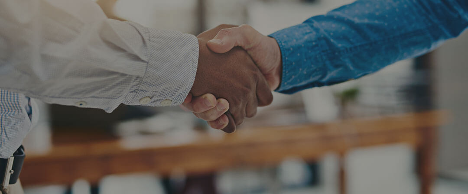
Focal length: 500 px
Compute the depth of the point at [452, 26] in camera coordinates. About 85.1 cm.
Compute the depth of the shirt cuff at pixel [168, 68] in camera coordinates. About 64.4 cm.
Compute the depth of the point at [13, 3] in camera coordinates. About 54.3 cm.
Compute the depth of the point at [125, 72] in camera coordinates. About 60.5 cm.
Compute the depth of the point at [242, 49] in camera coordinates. About 76.1 cm.
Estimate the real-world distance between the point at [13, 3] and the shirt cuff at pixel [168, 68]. I get 19.5 cm.
